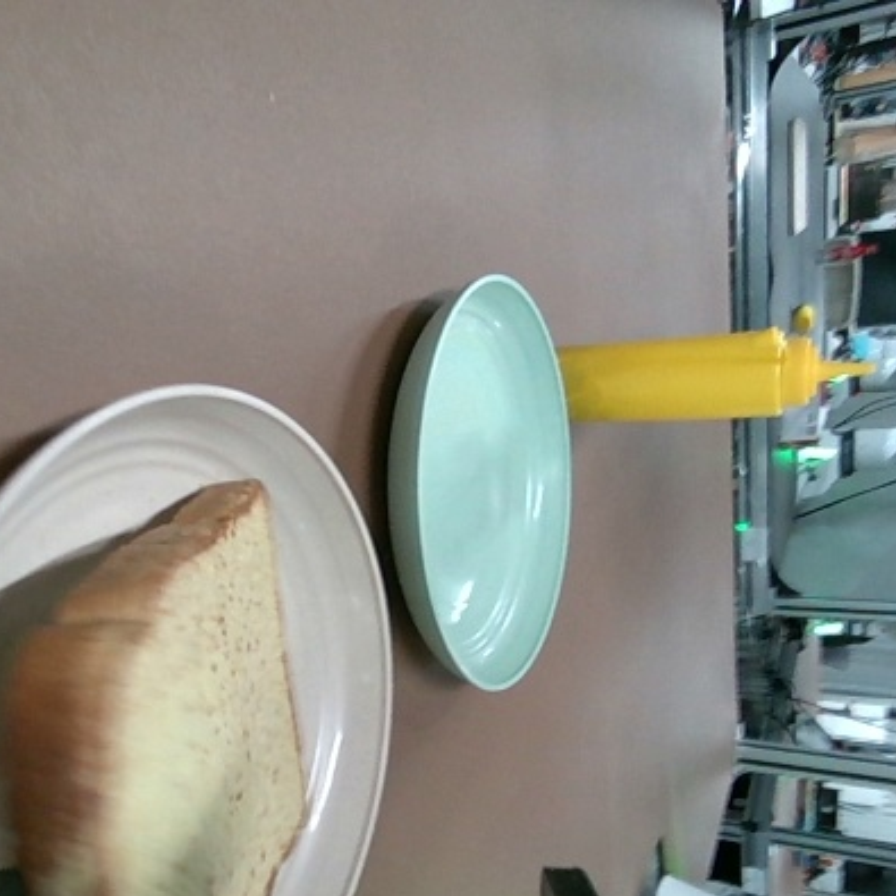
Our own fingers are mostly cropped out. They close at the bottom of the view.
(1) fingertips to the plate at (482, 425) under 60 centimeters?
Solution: Yes.
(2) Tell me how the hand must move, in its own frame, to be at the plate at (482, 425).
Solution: Right: 8.3 centimeters, up: 10.3 centimeters and forward: 30.2 centimeters.
